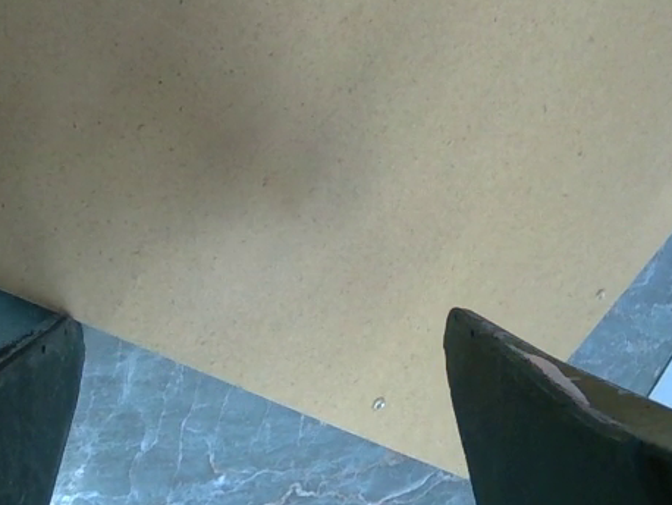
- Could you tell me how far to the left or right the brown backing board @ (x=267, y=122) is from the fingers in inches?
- right: 0.1 inches
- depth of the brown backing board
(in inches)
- 5.9 inches
